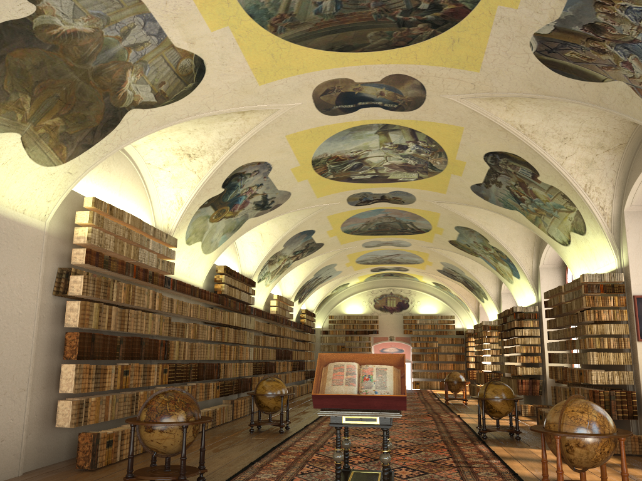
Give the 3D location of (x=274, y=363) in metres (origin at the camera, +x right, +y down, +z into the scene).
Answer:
(-2.06, 4.95, 24.55)

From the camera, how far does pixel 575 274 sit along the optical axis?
15.7 m

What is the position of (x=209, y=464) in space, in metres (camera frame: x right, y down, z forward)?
(-2.02, 3.84, 10.02)

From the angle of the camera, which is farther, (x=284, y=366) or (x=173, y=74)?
(x=284, y=366)

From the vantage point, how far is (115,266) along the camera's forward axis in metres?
10.9

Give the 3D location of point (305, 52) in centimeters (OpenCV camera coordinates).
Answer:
(-28, -366, 1020)

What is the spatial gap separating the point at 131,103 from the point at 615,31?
304 inches

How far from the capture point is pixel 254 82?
1085 centimetres

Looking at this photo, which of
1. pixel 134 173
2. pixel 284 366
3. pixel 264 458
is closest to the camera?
pixel 264 458

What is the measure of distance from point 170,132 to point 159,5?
4.43m

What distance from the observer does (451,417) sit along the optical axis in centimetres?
1845

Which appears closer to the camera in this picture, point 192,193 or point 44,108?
point 44,108

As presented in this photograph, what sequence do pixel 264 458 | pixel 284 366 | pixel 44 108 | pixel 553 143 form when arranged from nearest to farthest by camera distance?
pixel 44 108, pixel 264 458, pixel 553 143, pixel 284 366

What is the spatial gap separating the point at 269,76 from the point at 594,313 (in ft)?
28.2

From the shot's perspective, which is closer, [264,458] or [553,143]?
[264,458]

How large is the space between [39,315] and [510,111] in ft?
32.6

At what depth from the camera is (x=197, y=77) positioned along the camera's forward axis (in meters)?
10.0

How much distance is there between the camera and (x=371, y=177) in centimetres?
1742

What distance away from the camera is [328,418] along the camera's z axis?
1790 centimetres

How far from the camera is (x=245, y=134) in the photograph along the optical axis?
1278 cm

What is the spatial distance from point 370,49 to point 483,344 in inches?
807

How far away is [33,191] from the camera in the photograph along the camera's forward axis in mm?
9174

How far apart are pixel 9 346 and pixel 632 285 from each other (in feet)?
40.3
